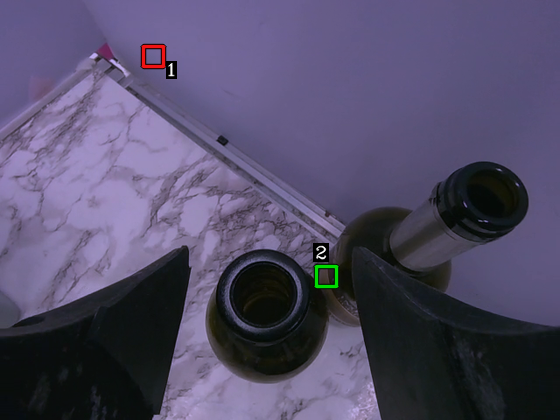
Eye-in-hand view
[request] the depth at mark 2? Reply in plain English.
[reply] I'd estimate 10.1 inches.
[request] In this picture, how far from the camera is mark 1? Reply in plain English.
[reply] Roughly 17.6 inches.
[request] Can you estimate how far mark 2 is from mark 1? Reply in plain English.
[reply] Around 14.8 inches.
